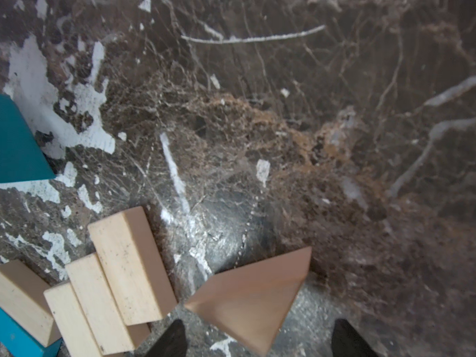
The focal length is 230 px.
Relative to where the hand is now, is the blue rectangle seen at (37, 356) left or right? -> left
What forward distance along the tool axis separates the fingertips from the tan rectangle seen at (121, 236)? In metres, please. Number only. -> 0.041
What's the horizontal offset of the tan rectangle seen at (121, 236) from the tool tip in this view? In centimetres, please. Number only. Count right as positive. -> -7.5
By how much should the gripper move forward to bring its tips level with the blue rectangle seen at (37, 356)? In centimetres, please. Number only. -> 4.0
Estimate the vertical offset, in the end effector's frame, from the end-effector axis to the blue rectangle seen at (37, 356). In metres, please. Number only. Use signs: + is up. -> -0.082
